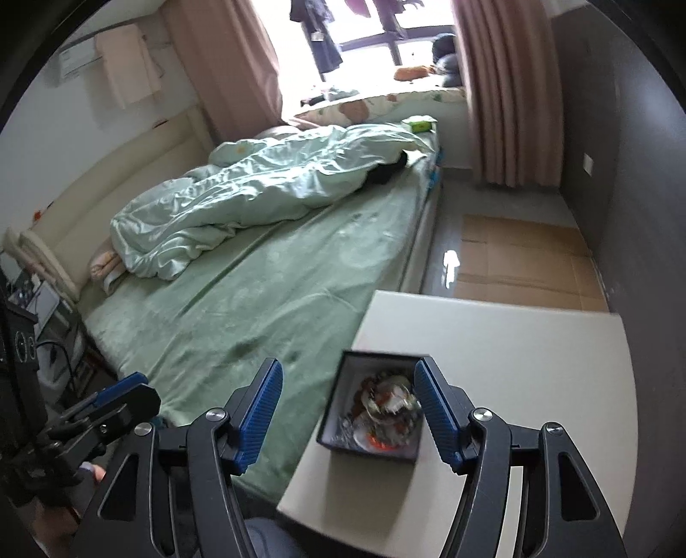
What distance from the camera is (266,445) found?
291 millimetres

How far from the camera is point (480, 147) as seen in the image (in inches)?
46.92

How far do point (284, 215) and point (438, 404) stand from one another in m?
0.698

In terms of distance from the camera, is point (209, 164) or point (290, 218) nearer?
point (290, 218)

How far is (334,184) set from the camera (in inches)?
27.12

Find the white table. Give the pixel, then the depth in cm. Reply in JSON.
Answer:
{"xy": [515, 344], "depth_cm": 29.6}

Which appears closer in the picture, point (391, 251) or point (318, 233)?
point (391, 251)

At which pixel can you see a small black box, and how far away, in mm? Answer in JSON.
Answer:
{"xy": [373, 408], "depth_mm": 260}

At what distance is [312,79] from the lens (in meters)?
1.930

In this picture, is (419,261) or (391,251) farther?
(419,261)

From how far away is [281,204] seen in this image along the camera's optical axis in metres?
0.685

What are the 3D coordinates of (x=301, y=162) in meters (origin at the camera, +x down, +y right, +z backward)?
(-0.578, -0.198, -1.033)

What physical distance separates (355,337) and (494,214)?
1.216m

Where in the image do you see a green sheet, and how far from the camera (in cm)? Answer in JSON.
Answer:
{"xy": [257, 292], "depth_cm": 51.2}

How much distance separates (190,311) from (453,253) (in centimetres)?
101.1

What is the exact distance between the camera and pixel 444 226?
1220 mm

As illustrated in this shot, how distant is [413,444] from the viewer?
8.94 inches

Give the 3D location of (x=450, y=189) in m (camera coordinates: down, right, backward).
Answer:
(-0.656, 0.642, -1.458)

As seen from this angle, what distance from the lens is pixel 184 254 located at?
729 mm

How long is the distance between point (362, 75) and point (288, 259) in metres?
2.253
